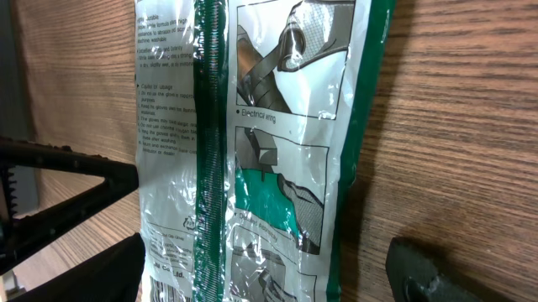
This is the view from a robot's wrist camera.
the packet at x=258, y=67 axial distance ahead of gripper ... 2.3 cm
